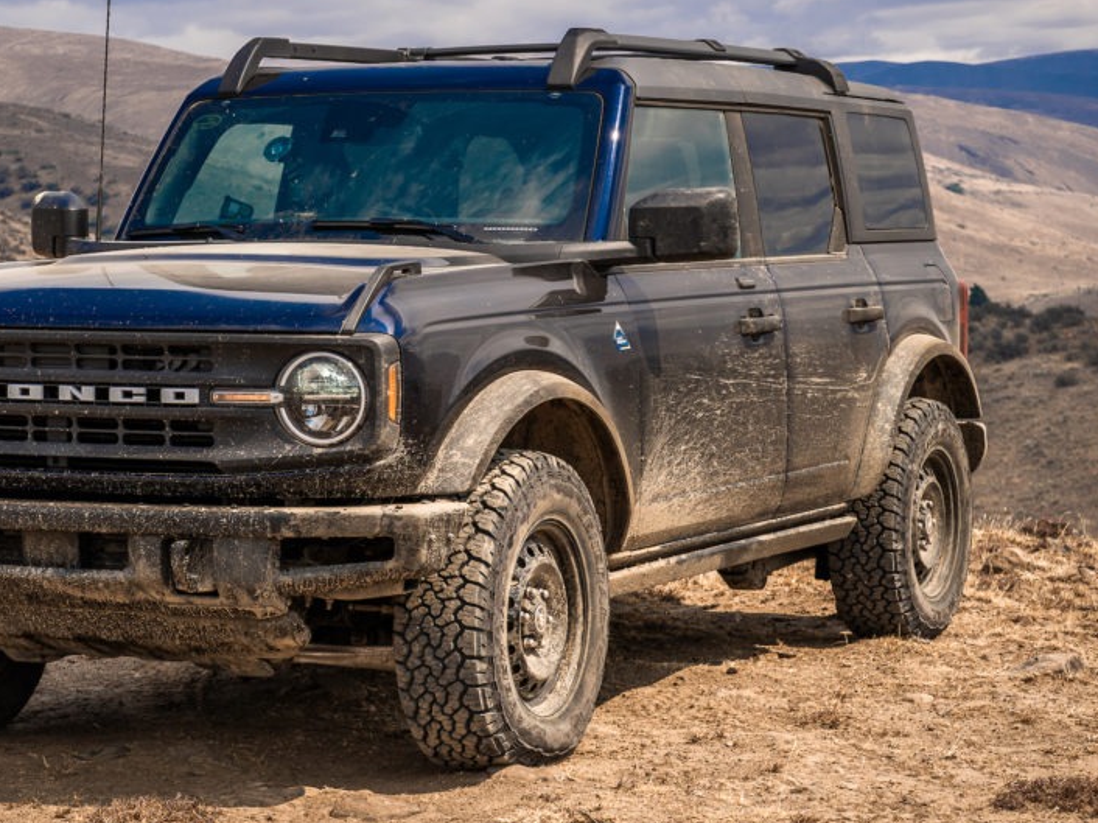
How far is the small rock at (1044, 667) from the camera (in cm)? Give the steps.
Opposite edges: (1013, 670), (1085, 663)
Actual size ≈ 28.2 cm
Size in pixels = √((1085 − 1013)² + (670 − 663)²) = 72 px
Focal length ≈ 1860 px
Depth = focal length × actual size / size in pixels = 1860 × 28.2 / 72 = 728.5 cm
